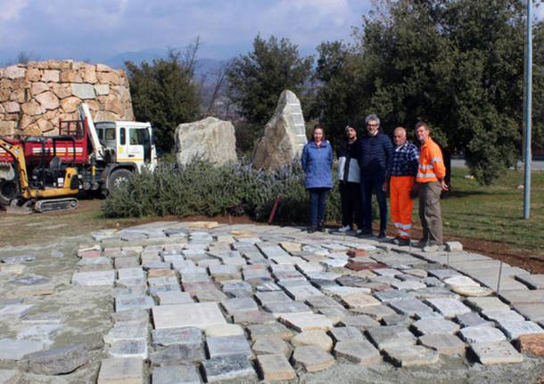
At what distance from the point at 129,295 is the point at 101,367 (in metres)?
1.80

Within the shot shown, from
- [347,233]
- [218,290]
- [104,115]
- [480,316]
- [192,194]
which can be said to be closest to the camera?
[480,316]

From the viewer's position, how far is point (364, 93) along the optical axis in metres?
18.7

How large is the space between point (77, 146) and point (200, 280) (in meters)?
11.5

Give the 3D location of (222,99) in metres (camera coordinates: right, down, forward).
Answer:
(-2.94, -5.50, 36.75)

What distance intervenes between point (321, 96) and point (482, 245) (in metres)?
16.6

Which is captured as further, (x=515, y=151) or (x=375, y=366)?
(x=515, y=151)

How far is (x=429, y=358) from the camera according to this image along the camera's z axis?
422 centimetres

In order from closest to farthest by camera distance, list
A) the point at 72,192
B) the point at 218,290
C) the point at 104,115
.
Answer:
the point at 218,290 < the point at 72,192 < the point at 104,115

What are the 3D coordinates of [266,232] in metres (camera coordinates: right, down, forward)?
(-0.09, 0.62, 9.62)

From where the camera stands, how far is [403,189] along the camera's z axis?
26.9 feet

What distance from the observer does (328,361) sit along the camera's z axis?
4.16 m

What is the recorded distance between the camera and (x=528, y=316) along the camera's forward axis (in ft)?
16.5

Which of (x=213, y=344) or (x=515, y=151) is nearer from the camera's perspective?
(x=213, y=344)

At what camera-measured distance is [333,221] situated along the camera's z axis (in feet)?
35.7

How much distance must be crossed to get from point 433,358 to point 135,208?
838cm

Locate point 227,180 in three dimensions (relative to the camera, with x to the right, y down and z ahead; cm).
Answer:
(-83, -22, 1163)

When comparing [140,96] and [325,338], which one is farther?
[140,96]

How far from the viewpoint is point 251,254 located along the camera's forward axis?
7652 millimetres

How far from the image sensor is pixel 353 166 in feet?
30.0

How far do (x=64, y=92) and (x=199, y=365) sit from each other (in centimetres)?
1884

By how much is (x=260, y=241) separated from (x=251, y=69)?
688 inches

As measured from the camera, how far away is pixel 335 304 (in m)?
5.45
